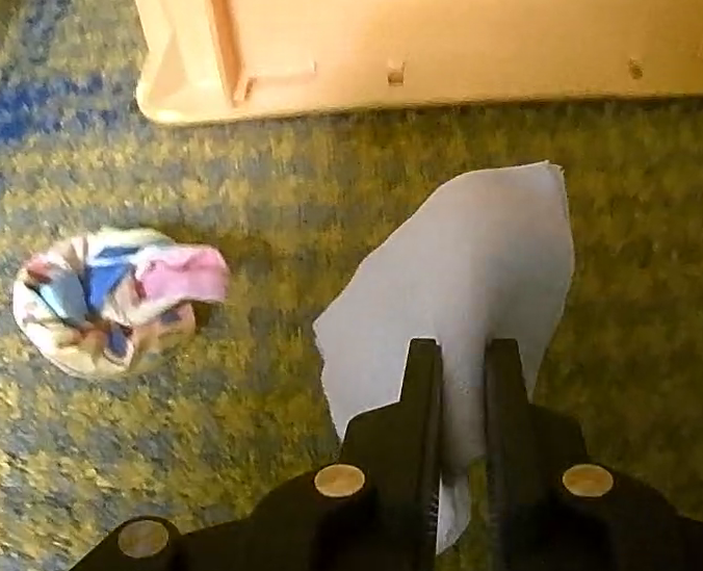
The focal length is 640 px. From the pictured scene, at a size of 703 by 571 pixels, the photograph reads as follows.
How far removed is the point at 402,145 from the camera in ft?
0.732

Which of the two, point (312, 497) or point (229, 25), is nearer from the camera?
point (312, 497)

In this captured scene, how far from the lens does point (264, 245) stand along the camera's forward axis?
0.203 meters

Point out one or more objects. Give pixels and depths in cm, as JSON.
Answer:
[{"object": "multicoloured scrunchie", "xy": [116, 301], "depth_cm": 16.5}]

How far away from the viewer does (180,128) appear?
235 mm

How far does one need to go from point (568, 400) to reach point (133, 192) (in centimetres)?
16.1

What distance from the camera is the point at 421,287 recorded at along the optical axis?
13.4cm

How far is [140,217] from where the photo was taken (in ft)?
0.699

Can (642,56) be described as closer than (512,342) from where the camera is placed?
No

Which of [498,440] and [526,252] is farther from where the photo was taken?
[526,252]

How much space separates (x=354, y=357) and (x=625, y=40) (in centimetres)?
16.9

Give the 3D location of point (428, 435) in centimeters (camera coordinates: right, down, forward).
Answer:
(1.1, 2.2, 9.2)

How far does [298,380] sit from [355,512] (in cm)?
10.0

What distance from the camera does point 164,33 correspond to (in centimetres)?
21.6

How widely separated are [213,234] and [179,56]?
68 millimetres

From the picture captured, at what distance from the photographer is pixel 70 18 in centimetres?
28.7

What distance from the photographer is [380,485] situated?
0.085 m

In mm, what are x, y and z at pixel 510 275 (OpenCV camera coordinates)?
(33, -2, 131)
